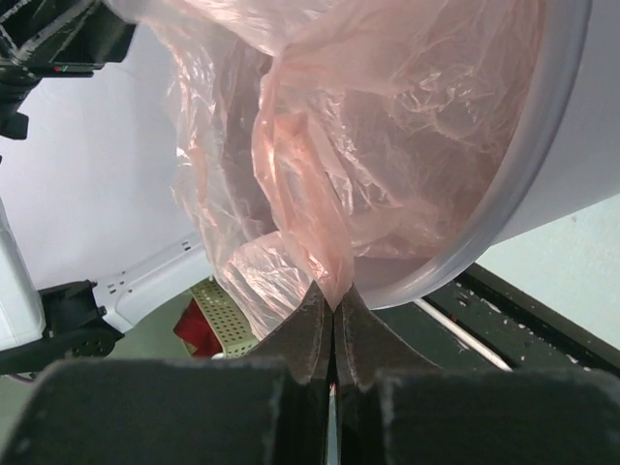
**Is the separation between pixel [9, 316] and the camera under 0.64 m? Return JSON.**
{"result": true}

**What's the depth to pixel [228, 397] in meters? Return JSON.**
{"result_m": 0.031}

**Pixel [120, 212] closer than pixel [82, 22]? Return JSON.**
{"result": false}

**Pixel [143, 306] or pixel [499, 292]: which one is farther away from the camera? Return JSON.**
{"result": "pixel [143, 306]"}

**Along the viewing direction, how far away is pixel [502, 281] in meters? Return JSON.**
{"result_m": 0.421}

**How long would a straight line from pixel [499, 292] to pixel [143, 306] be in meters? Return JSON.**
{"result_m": 0.426}

